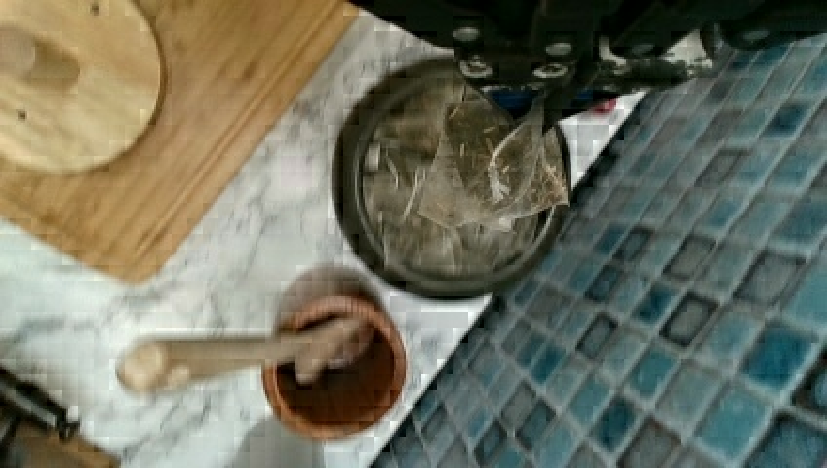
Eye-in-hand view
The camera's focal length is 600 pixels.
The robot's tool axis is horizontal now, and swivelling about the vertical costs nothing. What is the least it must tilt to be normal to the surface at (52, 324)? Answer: Approx. 90°.
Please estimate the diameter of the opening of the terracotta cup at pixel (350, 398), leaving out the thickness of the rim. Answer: Approx. 0.079m.
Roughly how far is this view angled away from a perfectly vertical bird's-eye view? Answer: Approx. 11°.
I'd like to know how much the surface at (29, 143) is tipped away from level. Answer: Approx. 2°.
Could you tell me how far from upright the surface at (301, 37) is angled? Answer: Approx. 88°.
